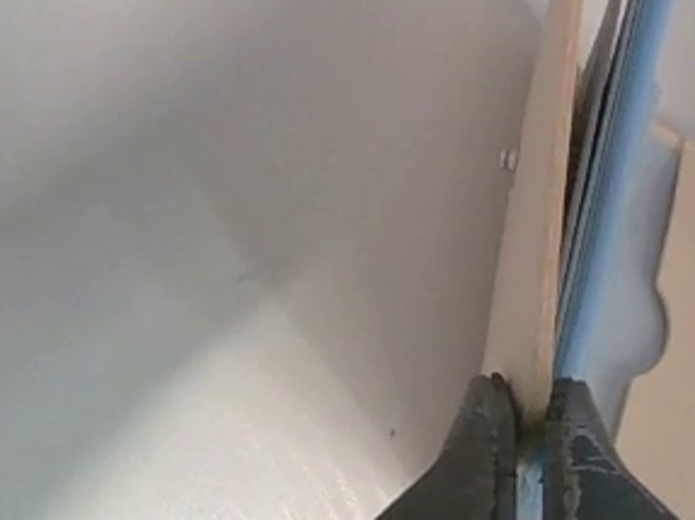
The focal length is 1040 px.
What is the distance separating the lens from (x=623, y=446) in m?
0.20

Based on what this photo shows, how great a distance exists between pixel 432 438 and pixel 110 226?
72 mm

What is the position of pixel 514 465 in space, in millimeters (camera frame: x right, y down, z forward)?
(18, 22, 109)

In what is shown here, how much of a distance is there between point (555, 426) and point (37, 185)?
0.07 meters

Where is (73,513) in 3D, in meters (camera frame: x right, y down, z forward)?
(-0.035, 0.034, 0.147)

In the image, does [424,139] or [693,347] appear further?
[693,347]

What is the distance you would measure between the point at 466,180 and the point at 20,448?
0.09 metres

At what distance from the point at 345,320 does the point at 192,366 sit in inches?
1.18

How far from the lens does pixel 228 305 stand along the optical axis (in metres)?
0.16

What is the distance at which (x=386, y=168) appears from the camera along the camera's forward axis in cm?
18.7

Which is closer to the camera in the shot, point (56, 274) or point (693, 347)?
point (56, 274)

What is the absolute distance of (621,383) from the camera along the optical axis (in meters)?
0.20

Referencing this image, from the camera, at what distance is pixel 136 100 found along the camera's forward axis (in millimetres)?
156

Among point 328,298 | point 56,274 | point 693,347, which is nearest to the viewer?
point 56,274

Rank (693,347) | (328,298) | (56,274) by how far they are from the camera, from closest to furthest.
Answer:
(56,274) < (328,298) < (693,347)

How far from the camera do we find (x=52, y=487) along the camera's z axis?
0.476 ft

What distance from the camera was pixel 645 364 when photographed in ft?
0.69

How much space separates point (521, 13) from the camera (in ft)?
0.70

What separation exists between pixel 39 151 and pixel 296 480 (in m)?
0.06

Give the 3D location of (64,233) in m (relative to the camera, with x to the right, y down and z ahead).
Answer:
(-0.036, -0.003, 0.148)

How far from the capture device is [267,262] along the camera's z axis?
0.555 ft

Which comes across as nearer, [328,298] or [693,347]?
[328,298]
